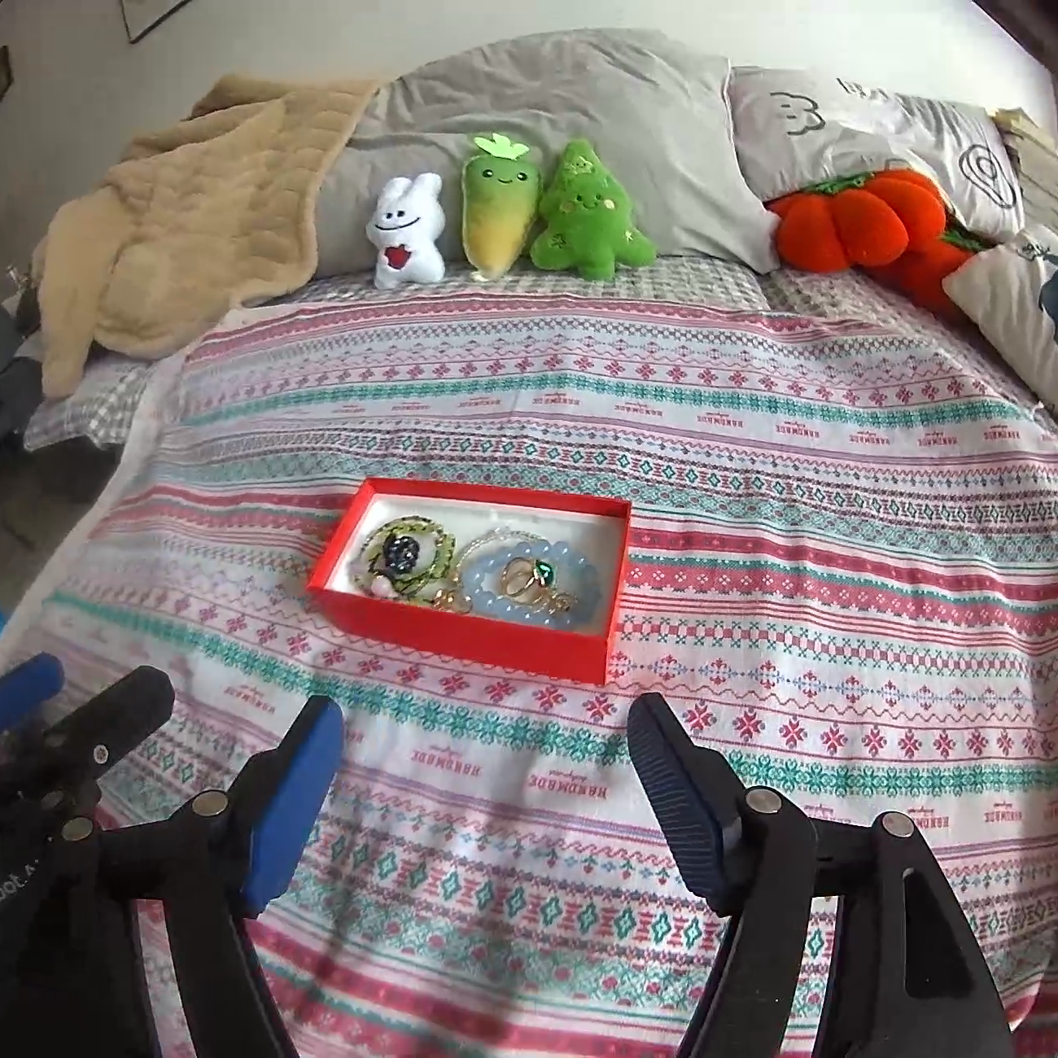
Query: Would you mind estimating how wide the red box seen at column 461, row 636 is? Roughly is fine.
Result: around 11 centimetres
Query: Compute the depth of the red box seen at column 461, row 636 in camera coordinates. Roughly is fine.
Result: around 28 centimetres
